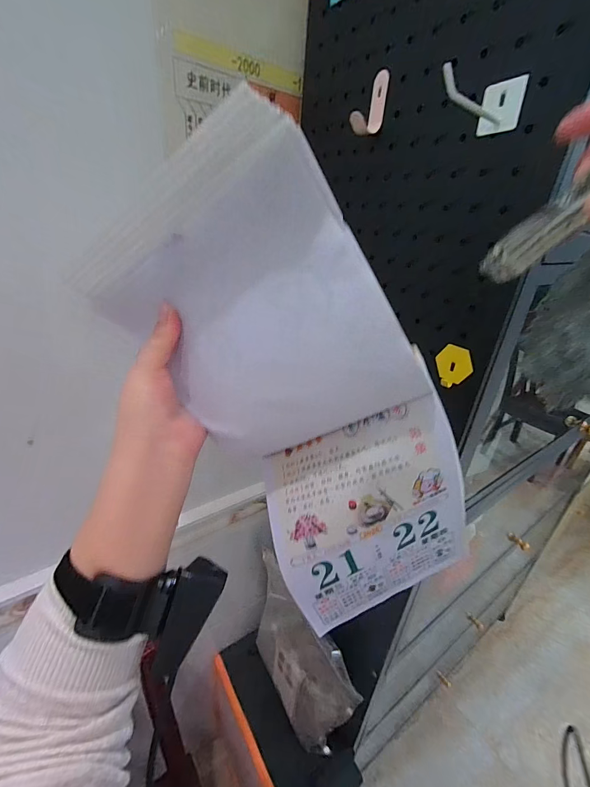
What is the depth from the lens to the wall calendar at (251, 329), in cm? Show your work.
Edge pixels: (166, 162), (404, 591)
Real span across the view ≈ 38.6 cm
Span in the image = √((404 - 166)² + (591 - 162)²) = 491 px
Focal length ≈ 340 px
Distance from the camera = focal length × real span / span in the image = 340 × 38.6 / 491 = 26.7 cm
